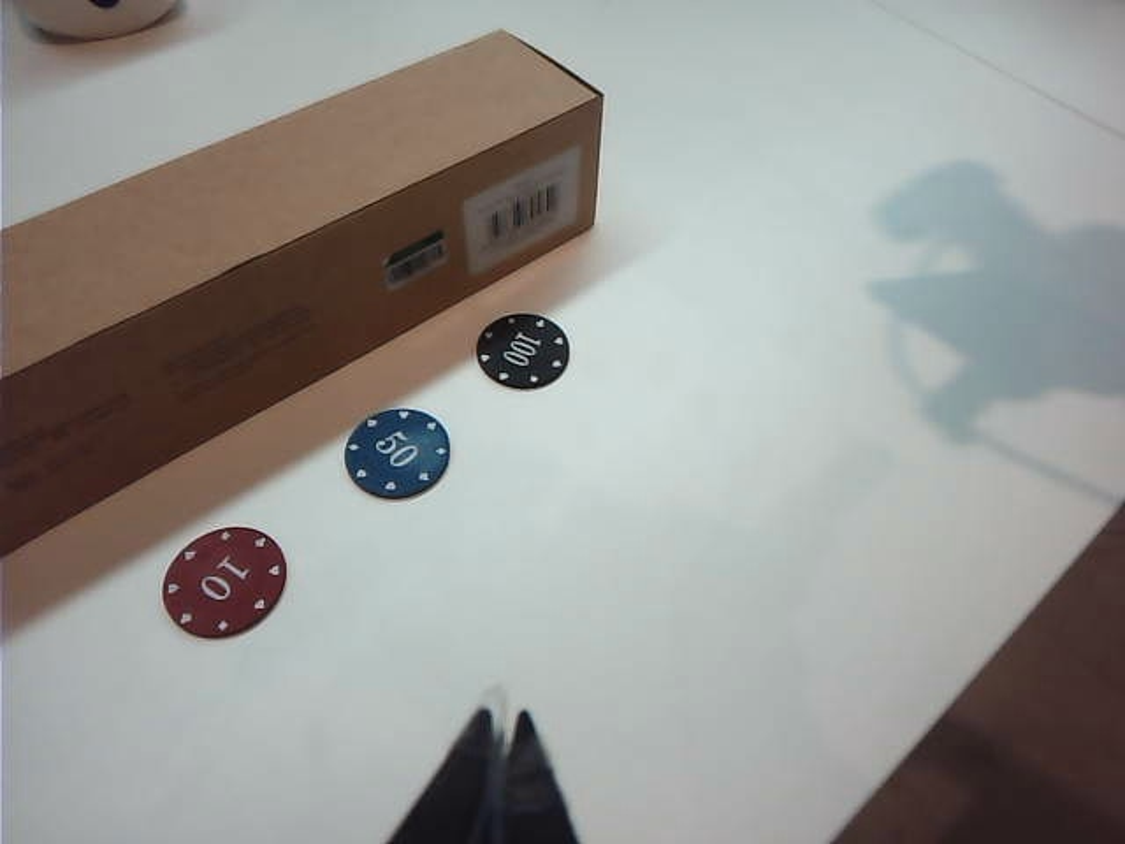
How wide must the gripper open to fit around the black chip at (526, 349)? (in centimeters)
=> roughly 3.8cm
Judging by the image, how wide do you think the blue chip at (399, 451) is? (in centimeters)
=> roughly 3.8cm
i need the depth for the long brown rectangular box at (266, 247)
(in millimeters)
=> roughly 265mm
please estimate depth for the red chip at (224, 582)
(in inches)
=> roughly 10.5in
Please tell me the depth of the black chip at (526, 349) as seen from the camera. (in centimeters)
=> roughly 33.2cm
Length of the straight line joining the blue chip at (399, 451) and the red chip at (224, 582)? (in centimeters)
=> roughly 7.4cm
